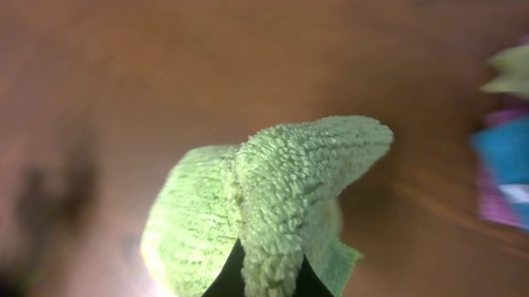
What vertical jog, in the tool frame, puts the fingertips in line with the green cloth at pixel x=509, y=61? [cm] Return JSON. Use signs: + is down.
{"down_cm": -3}
On which side, left or right, of the fingers is the green cloth at pixel x=509, y=61? Return JSON.
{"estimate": "right"}
Project the fingertip-to-green cloth at pixel x=509, y=61 vector onto the approach axis: how long is it? [cm] Return JSON.
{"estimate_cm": 25}
